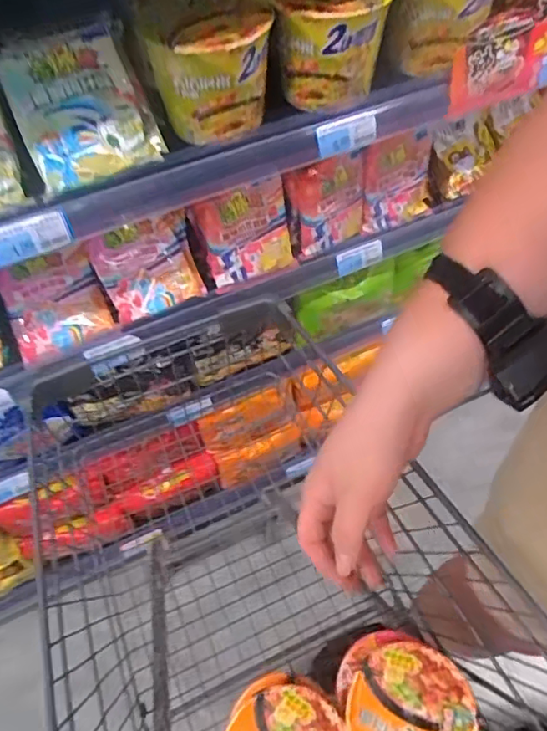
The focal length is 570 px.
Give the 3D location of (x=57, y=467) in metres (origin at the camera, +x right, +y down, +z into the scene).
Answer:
(-0.351, 0.166, 0.927)

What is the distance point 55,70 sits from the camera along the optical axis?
58.9 cm

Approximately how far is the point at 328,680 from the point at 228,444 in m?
0.467

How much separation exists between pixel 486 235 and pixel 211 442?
2.554ft

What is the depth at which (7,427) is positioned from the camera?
82.8cm

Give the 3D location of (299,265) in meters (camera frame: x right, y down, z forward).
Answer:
(0.038, -0.146, 0.841)

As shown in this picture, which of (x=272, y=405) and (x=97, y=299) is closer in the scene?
(x=97, y=299)

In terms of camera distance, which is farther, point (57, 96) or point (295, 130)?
point (295, 130)

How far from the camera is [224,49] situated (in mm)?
547

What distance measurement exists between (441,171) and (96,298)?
21.96 inches

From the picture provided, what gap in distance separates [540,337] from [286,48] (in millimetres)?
426

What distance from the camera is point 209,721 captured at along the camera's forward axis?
2.470ft

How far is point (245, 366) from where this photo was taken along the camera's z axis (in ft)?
3.200

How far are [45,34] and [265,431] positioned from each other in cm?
76.3

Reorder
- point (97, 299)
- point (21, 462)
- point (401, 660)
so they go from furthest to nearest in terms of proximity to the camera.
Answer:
point (21, 462) → point (97, 299) → point (401, 660)

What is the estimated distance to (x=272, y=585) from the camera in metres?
0.843

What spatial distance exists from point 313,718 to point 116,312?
1.804 ft

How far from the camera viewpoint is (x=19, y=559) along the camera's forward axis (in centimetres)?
106.8

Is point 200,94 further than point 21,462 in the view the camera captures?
No

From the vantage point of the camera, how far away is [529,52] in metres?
0.707

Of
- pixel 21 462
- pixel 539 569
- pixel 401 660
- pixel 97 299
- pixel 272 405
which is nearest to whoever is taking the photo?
pixel 539 569

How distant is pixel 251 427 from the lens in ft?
3.626

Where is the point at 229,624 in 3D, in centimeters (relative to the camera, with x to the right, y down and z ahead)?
(-6.3, 36.8, 81.1)
